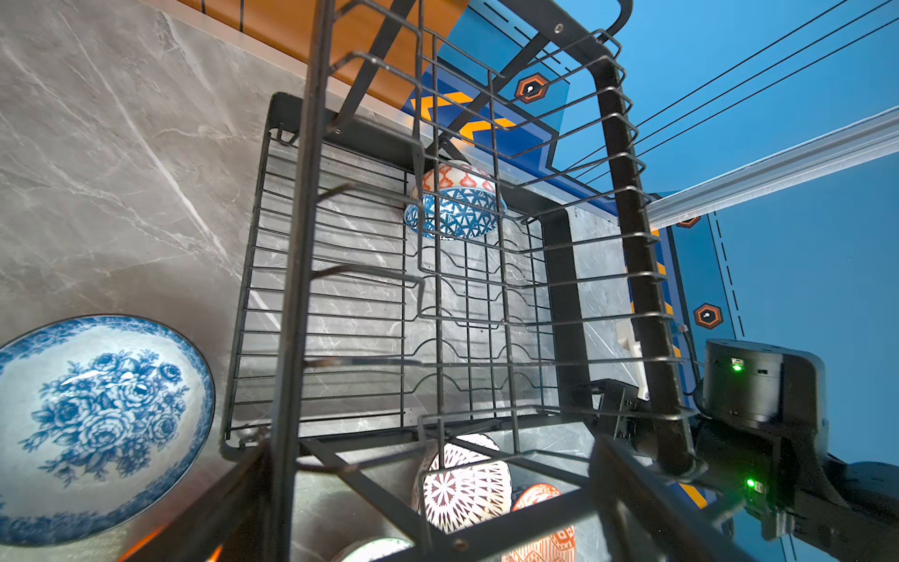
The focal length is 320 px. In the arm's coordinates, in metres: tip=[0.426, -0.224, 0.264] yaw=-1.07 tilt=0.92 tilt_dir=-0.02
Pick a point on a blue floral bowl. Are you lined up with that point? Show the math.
Blue floral bowl: at (107, 391)
Where the gripper would land, going straight down: (288, 405)
Offset right in the picture ~ -0.122 m
Offset up in the picture ~ 0.014 m
Picture right, in the arm's axes = (cos(yaw), sin(yaw)) = (cos(-1.07), sin(-1.07)) = (0.480, -0.877)
Picture up, in the arm's axes = (-sin(yaw), cos(yaw)) = (0.877, 0.480)
Move = offset right * picture right + offset up * picture up = -0.122 * (0.480, -0.877) + 0.014 * (0.877, 0.480) = (-0.046, 0.114) m
Goal = tip + move = (0.426, -0.224) + (-0.046, 0.114) = (0.380, -0.110) m
Length of the move = sqrt((-0.046)**2 + 0.114**2) = 0.123 m
Lined up (within 0.02 m)? 0.123 >= 0.02, so no
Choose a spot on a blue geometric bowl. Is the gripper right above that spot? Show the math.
Blue geometric bowl: at (466, 221)
Where the gripper would land, going straight down: (288, 405)
Offset right in the picture ~ 0.147 m
Offset up in the picture ~ 0.177 m
Picture right, in the arm's axes = (cos(yaw), sin(yaw)) = (cos(-1.07), sin(-1.07)) = (0.480, -0.877)
Picture up, in the arm's axes = (-sin(yaw), cos(yaw)) = (0.877, 0.480)
Move = offset right * picture right + offset up * picture up = 0.147 * (0.480, -0.877) + 0.177 * (0.877, 0.480) = (0.226, -0.044) m
Goal = tip + move = (0.426, -0.224) + (0.226, -0.044) = (0.652, -0.268) m
Length of the move = sqrt(0.226**2 + (-0.044)**2) = 0.230 m
Lined up (within 0.02 m)? 0.230 >= 0.02, so no
